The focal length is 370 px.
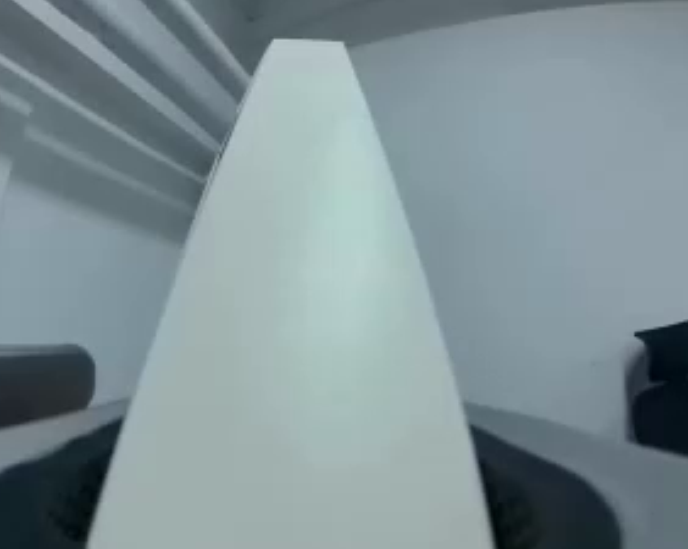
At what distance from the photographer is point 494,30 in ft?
4.887

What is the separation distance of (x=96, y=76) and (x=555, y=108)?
1.817 meters

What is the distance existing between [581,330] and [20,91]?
6.729 feet

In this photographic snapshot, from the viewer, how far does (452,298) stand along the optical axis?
137.6cm

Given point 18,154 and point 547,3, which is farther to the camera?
point 547,3

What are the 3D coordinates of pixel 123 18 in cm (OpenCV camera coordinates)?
(-64.3, -75.8, 81.1)

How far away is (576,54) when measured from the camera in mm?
1377

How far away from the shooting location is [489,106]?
1.446 metres

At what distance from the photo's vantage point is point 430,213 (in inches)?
56.85

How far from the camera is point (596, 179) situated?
1302 mm

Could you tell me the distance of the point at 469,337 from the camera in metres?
1.340

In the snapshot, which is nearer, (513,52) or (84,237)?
(84,237)

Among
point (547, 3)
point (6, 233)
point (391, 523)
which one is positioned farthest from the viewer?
point (547, 3)

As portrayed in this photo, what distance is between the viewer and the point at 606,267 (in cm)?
125.5

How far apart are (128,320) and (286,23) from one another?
194.7cm

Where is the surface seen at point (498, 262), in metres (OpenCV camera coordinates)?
(0.574, -0.036, 1.355)

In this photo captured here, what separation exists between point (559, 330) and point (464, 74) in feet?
3.680

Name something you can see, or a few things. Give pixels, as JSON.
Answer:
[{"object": "slab", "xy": [298, 359]}]
